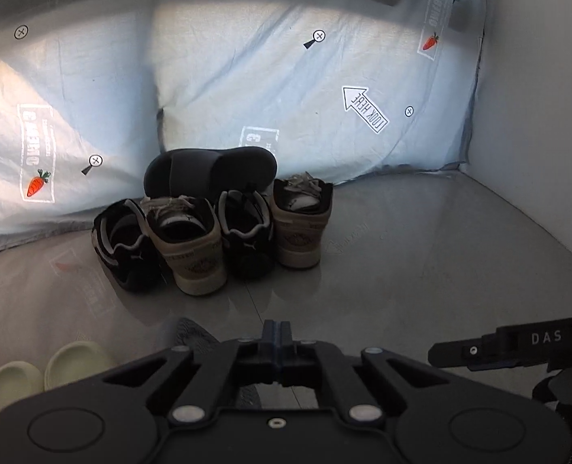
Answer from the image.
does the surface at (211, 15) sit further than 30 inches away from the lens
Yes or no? No.
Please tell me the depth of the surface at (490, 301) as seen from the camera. 0.398 meters.
